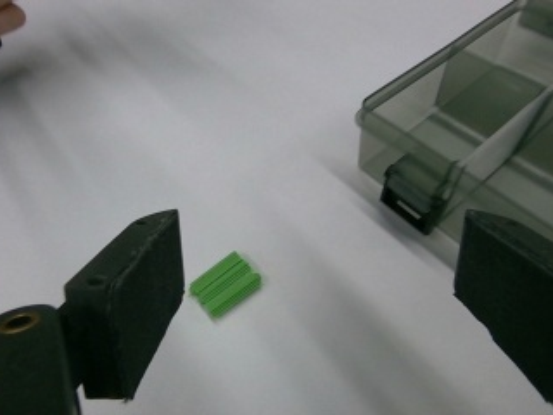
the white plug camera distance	Can't see any white plug
